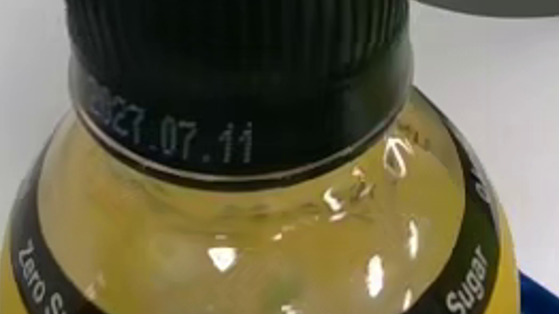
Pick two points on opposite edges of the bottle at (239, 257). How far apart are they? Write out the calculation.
True span ≈ 5.7 cm
Opposite edges: (3, 257), (513, 257)
Span in pixels = 513 - 3 = 510 px
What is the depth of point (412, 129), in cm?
8.7
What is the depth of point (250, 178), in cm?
7.4
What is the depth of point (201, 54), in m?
0.065
